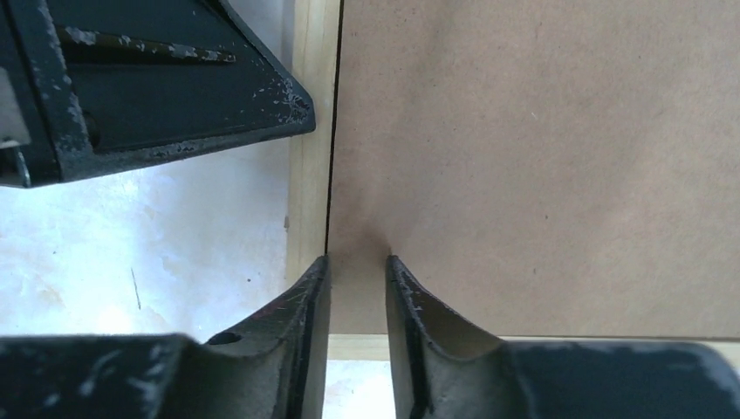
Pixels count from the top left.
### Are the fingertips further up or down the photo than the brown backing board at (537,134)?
down

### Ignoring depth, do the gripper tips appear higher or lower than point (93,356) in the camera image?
higher

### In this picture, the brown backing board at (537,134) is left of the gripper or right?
right

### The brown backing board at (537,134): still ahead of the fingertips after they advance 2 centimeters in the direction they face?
yes

